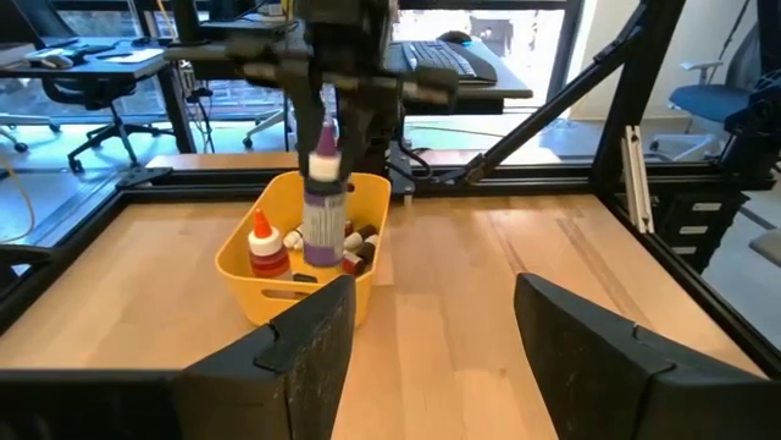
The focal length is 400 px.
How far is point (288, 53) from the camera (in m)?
0.30
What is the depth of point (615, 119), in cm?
54.9
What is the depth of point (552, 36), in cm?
301.0
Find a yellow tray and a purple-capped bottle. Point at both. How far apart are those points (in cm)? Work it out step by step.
Yellow tray: at (281, 202), depth ≈ 48.4 cm
Purple-capped bottle: at (323, 188), depth ≈ 30.9 cm
Difference in the image plane ≈ 8.3 cm
Depth difference = 48.4 − 30.9 = 17.5 cm
Straight-line distance = √(difference in the image plane² + depth difference²) = √(8.3² + 17.5²) = 19.4 cm
